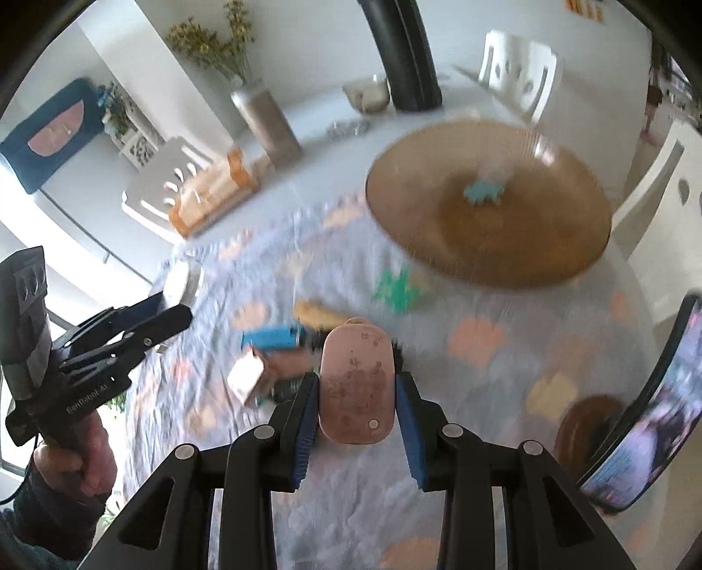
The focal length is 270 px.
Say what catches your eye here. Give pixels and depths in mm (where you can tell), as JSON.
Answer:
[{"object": "green toy", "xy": [395, 290], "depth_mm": 263}, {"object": "small blue toy", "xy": [482, 191], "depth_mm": 284}, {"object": "phone", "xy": [649, 416]}, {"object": "blue box", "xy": [272, 337], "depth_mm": 287}, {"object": "pink rounded flat case", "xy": [355, 386], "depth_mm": 111}]

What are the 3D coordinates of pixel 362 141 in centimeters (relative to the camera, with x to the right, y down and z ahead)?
(1.7, -32.4, 44.7)

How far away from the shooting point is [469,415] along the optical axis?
0.664 feet

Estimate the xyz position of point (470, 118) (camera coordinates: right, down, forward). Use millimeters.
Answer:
(227, -376, 393)

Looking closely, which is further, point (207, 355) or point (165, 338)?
point (207, 355)

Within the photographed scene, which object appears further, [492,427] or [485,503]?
[492,427]

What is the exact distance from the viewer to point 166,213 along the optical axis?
1.922ft

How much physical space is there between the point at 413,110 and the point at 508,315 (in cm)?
48.2

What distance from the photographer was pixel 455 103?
1.464ft

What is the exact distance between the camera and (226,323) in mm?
333

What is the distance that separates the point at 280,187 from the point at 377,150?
0.188 metres

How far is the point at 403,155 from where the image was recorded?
0.293 meters

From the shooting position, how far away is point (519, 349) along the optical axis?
0.211 meters

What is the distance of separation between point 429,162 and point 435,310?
20.0 centimetres

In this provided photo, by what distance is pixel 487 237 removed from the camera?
0.270 meters

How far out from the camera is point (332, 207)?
1.210ft

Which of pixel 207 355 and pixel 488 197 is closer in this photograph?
pixel 488 197

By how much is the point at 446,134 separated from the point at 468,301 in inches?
8.93
